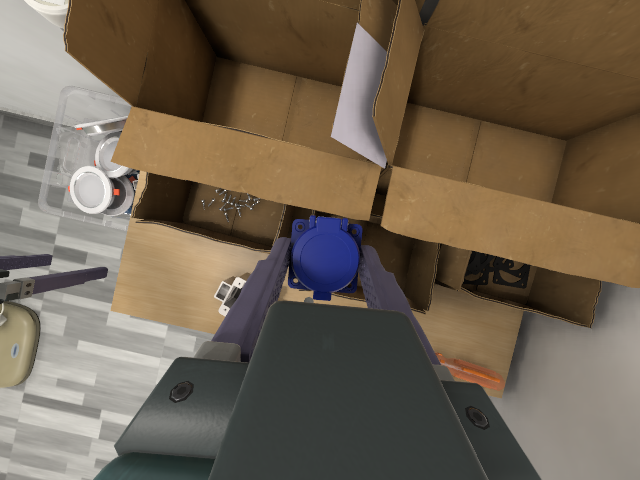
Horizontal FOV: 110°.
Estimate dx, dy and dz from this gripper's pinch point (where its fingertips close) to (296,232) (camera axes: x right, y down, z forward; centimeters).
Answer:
(-2.0, -1.4, -0.8)

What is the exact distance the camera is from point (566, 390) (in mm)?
278

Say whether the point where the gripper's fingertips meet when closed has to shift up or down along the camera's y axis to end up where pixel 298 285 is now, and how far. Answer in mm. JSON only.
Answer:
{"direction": "down", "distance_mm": 24}

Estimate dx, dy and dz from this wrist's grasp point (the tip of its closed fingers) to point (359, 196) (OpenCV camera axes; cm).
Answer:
(3.4, -5.1, 4.8)

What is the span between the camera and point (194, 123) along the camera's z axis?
212 mm

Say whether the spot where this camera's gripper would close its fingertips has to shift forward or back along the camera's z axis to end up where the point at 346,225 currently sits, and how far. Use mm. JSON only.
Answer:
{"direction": "back", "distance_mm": 23}

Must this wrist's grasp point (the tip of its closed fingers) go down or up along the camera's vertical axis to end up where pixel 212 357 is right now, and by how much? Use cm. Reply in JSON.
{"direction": "down", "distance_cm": 2.6}

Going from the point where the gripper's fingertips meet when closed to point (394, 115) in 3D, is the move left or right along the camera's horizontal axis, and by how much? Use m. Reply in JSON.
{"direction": "right", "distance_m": 0.064}

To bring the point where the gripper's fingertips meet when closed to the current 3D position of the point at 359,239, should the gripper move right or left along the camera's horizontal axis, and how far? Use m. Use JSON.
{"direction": "right", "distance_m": 0.025}

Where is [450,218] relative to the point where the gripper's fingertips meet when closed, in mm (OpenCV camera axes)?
(123, -30, 49)

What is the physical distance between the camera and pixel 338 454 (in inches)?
1.00

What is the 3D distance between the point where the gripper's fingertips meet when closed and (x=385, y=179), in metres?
0.135

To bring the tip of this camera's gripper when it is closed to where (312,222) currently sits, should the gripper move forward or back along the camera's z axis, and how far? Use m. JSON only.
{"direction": "back", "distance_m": 0.024}

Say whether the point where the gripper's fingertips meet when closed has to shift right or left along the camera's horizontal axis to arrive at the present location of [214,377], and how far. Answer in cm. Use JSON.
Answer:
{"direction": "left", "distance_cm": 2.9}

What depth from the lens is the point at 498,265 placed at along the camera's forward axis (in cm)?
32.5

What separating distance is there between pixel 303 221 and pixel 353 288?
6.0 cm

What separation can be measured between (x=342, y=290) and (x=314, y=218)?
0.186 ft

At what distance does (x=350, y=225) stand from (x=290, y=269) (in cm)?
5.3

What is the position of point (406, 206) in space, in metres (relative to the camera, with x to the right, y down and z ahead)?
(0.083, -0.032, 0.216)

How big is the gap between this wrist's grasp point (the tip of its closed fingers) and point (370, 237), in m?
0.174
